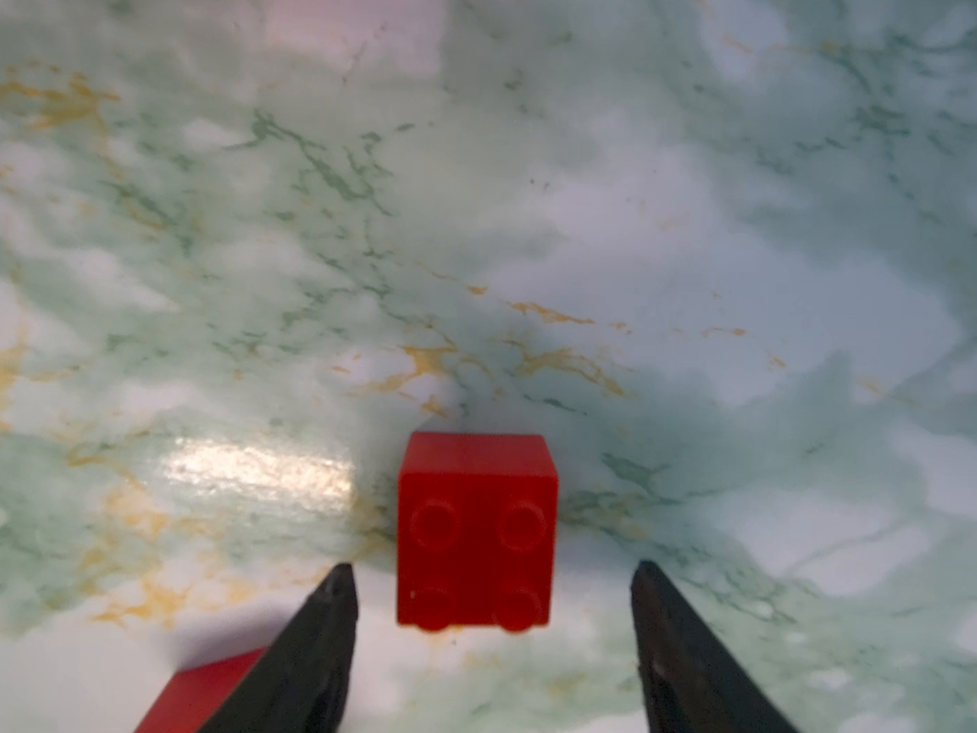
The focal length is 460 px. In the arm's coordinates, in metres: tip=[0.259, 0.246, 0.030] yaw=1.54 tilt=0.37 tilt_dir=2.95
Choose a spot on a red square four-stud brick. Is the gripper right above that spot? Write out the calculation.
Red square four-stud brick: at (475, 529)
Where the gripper would land: (485, 590)
Error right in the picture ≈ -0.002 m
Error up in the picture ≈ 0.014 m
Picture right, in the arm's axes = (cos(yaw), sin(yaw)) = (cos(1.54), sin(1.54)) = (0.031, 1.000)
Picture up, in the arm's axes = (-sin(yaw), cos(yaw)) = (-1.000, 0.031)
Move = error right * picture right + error up * picture up = -0.002 * (0.031, 1.000) + 0.014 * (-1.000, 0.031) = (-0.014, -0.002) m
Target = tip + move = (0.259, 0.246) + (-0.014, -0.002) = (0.245, 0.244) m
Distance to move = sqrt((-0.014)^2 + (-0.002)^2) = 0.014 m
Lined up (within 0.02 m)? 0.014 < 0.02, so yes
